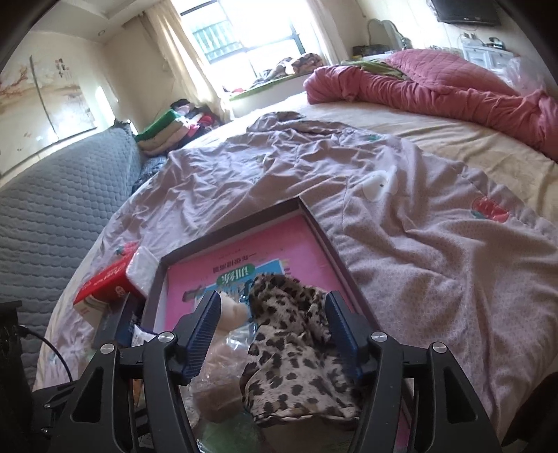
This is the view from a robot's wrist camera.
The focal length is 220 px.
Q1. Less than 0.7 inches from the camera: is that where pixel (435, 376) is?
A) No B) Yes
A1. A

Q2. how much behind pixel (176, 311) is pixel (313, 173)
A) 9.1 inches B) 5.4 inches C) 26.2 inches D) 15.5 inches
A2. B

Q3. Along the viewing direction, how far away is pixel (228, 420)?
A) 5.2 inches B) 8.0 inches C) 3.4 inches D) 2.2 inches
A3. C

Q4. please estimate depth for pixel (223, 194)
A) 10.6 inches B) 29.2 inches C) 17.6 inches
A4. C

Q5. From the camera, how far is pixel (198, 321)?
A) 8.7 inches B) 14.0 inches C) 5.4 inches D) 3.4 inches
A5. D

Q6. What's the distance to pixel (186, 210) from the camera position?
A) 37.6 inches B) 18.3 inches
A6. B

